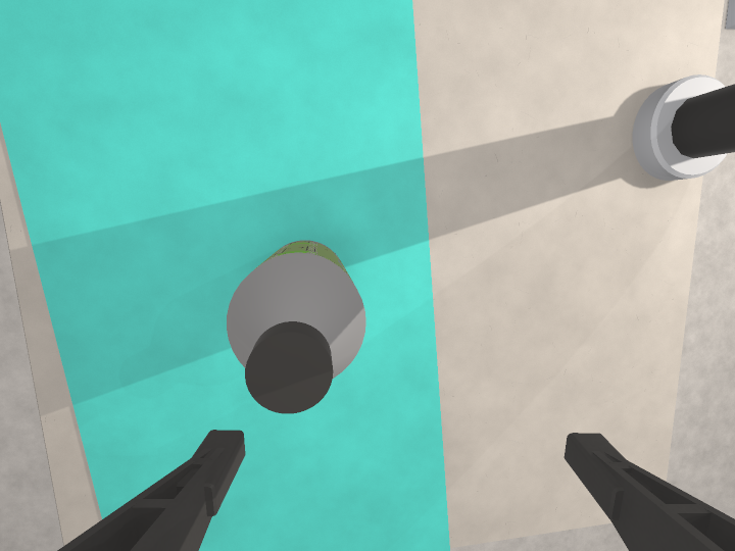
the bottle at (295, 347) left-right relation to gripper: left
gripper tip distance to the point at (560, 324): 31.8 cm
the bottle at (295, 347) axial distance ahead of gripper: 2.6 cm
hand lateral shift for the point at (226, 67): left by 12.3 cm
the point at (628, 293) left-right relation to gripper: right
Image vertical correction to aim the fingers at the bottle at (295, 347): up
approach-axis distance from the fingertips to the point at (226, 67): 21.9 cm
axial distance tip to the point at (628, 293): 26.7 cm
